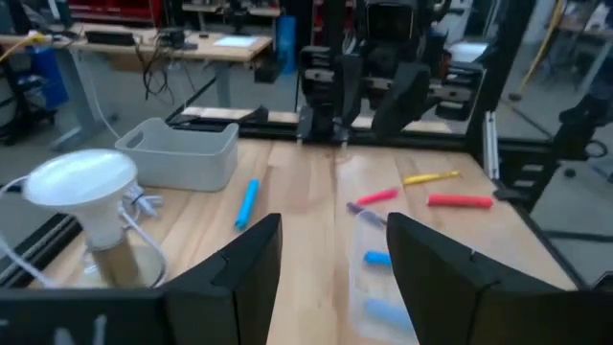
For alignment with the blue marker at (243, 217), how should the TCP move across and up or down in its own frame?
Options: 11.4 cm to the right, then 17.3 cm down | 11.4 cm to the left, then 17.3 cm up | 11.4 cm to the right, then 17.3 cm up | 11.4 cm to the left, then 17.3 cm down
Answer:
11.4 cm to the left, then 17.3 cm down
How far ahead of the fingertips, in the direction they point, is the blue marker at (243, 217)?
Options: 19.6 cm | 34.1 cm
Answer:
34.1 cm
